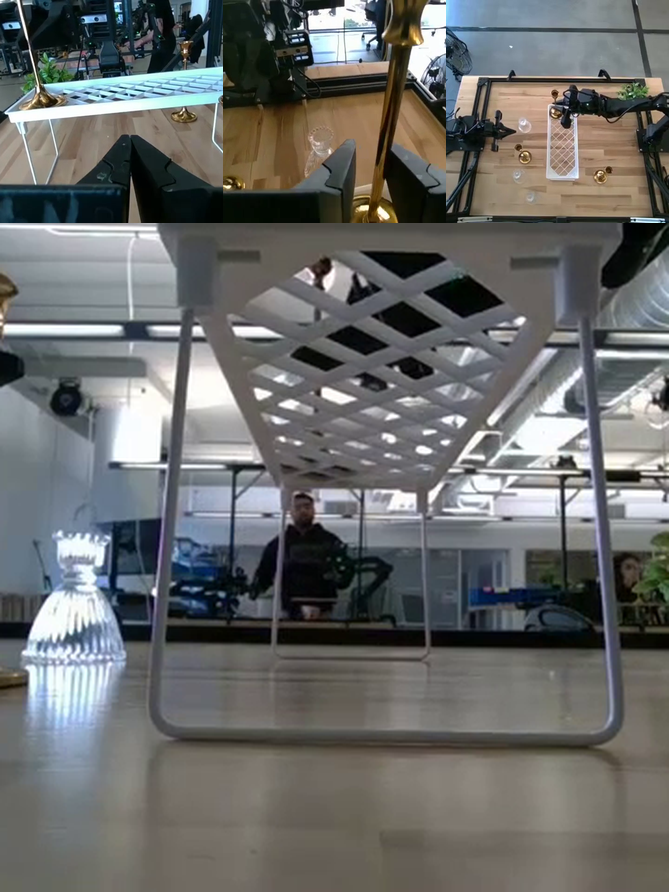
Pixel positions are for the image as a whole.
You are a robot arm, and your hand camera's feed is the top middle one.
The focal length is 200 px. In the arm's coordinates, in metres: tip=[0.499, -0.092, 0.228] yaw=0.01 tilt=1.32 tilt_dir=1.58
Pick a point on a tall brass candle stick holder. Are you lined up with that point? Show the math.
Tall brass candle stick holder: at (392, 93)
Going straight down, the gripper lands at: (365, 212)
Offset right in the image ~ 0.002 m
Offset up in the image ~ -0.019 m (measured in the arm's xy plane; from this camera angle, the point appears above the landing spot)
Image right, in the arm's axes = (cos(yaw), sin(yaw)) = (cos(0.01), sin(0.01)) = (1.000, 0.010)
Image up, in the arm's axes = (-sin(yaw), cos(yaw)) = (-0.010, 1.000)
Move = offset right * image right + offset up * image up = 0.002 * (1.000, 0.010) + (-0.019) * (-0.010, 1.000) = (0.002, -0.019) m
Goal = tip + move = (0.499, -0.092) + (0.002, -0.019) = (0.501, -0.111) m
Length of the move = sqrt(0.002**2 + (-0.019)**2) = 0.019 m
Lined up (within 0.02 m)? 0.019 < 0.02, so yes
